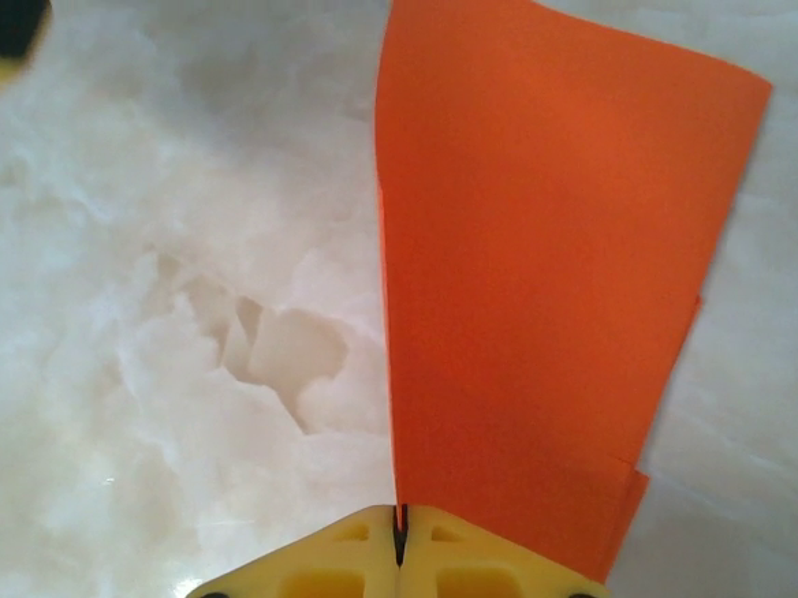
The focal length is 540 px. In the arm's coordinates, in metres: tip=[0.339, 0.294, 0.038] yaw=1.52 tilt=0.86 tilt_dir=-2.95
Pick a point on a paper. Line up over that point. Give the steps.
Paper: pixel (565, 156)
Where the gripper would land: (436, 538)
Gap right in the image ≈ 0.037 m
Gap up in the image ≈ 0.090 m
Image right, in the arm's axes = (cos(yaw), sin(yaw)) = (cos(1.52), sin(1.52)) = (0.051, 0.999)
Image up, in the arm's axes = (-sin(yaw), cos(yaw)) = (-0.999, 0.051)
Move = gap right × image right + gap up × image up = 0.037 × (0.051, 0.999) + 0.090 × (-0.999, 0.051) = (-0.088, 0.042) m
New position = tip + move = (0.339, 0.294) + (-0.088, 0.042) = (0.251, 0.336) m
Length of the move = √((-0.088)² + 0.042²) = 0.098 m
Lined up before the move (within 0.02 m)? 0.098 ≥ 0.02, so no
